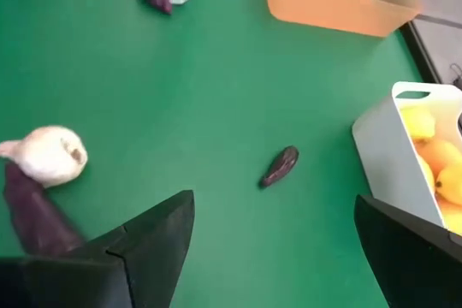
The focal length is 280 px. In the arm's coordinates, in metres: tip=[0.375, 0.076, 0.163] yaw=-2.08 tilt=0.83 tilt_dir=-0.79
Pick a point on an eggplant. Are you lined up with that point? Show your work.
Eggplant: pixel (35, 214)
Going straight down, the gripper lands at: (212, 247)
Offset right in the picture ≈ -0.134 m
Offset up in the picture ≈ 0.014 m
Picture right, in the arm's axes = (cos(yaw), sin(yaw)) = (cos(-2.08), sin(-2.08)) = (-0.487, -0.873)
Picture up, in the arm's axes = (-sin(yaw), cos(yaw)) = (0.873, -0.487)
Move = offset right × picture right + offset up × picture up = -0.134 × (-0.487, -0.873) + 0.014 × (0.873, -0.487) = (0.077, 0.110) m
Target = tip + move = (0.375, 0.076) + (0.077, 0.110) = (0.452, 0.186) m
Length of the move = √(0.077² + 0.110²) = 0.134 m
Lined up (within 0.02 m)? 0.134 ≥ 0.02, so no
